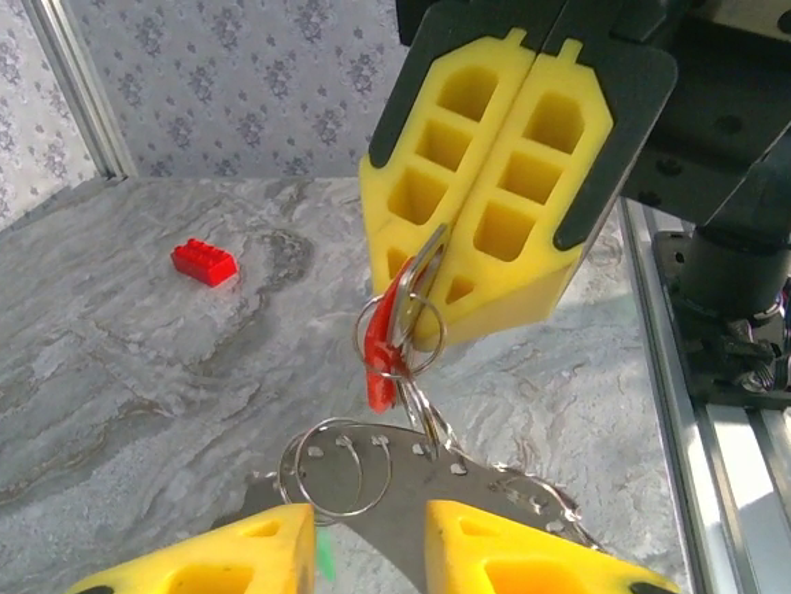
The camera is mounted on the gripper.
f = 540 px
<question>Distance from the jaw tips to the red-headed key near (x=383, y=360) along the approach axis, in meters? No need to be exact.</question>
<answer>Around 0.03 m</answer>
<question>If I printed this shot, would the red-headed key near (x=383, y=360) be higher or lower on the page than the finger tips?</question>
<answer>Higher</answer>
